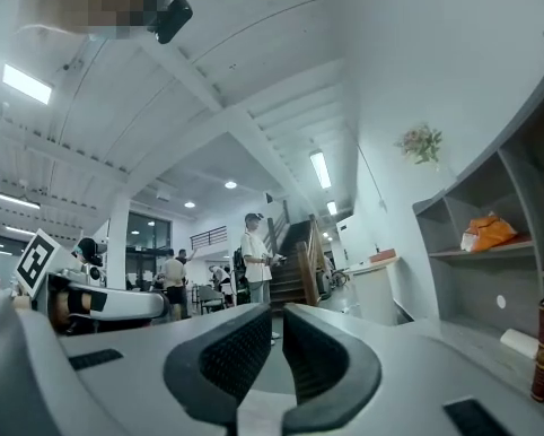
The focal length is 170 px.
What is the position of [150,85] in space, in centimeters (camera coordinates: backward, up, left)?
(-122.4, 129.4, 120.5)

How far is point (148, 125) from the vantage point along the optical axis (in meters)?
1.66

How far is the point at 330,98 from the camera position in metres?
1.74

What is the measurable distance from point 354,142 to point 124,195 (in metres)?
3.78

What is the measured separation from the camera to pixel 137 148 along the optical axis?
191.8 centimetres

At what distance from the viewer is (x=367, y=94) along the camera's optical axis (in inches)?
41.76

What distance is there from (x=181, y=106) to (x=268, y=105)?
3.206 feet

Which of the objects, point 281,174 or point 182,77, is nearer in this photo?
point 182,77

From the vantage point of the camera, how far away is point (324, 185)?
10.270 feet

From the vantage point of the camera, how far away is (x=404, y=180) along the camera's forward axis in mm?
1006

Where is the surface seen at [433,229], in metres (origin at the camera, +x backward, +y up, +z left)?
(-0.665, -0.061, -0.830)

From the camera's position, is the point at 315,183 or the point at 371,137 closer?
the point at 371,137

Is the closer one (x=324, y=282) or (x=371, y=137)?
(x=371, y=137)

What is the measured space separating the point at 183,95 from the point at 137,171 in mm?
1416

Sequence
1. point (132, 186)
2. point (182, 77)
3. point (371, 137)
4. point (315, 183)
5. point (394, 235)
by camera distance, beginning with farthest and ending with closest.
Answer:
point (315, 183)
point (132, 186)
point (394, 235)
point (371, 137)
point (182, 77)

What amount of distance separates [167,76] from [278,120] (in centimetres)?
135.1

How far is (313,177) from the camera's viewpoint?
11.620 feet

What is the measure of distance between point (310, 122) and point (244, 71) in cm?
109.9

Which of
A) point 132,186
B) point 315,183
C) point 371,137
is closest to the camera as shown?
point 371,137

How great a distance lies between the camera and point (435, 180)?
2.112 feet

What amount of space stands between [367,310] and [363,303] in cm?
6.5

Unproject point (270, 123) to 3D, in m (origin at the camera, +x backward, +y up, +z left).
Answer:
(-2.046, 1.222, 0.031)

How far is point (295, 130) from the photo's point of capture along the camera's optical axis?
87.15 inches
